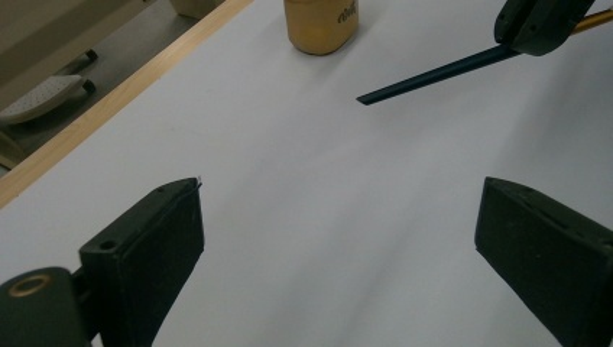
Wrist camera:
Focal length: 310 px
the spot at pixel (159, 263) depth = 2.8 in
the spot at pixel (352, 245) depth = 8.5 in
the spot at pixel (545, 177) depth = 8.3 in
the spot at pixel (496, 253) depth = 3.5 in
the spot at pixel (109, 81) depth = 63.6 in
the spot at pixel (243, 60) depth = 14.9 in
